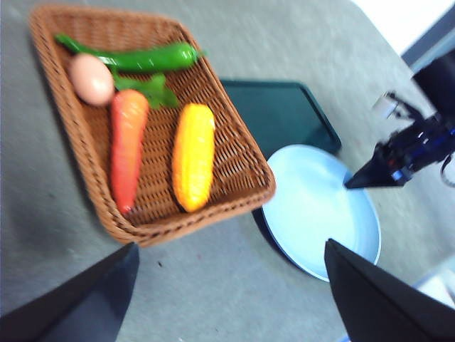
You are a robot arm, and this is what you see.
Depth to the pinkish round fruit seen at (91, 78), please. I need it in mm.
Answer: About 346 millimetres.
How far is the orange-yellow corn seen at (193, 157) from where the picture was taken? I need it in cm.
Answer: About 34.8 centimetres.
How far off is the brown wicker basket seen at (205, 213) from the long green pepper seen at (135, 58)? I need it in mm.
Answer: About 224 millimetres.
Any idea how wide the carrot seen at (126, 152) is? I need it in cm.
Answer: About 3.1 centimetres.
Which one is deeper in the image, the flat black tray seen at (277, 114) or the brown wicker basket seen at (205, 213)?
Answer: The flat black tray.
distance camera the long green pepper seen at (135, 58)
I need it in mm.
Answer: About 402 millimetres.
